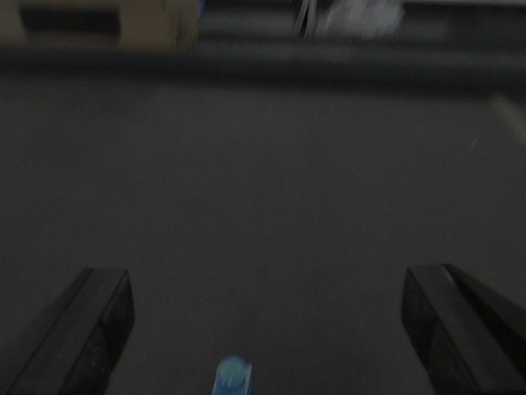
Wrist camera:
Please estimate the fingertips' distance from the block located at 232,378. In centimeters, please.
29.2cm
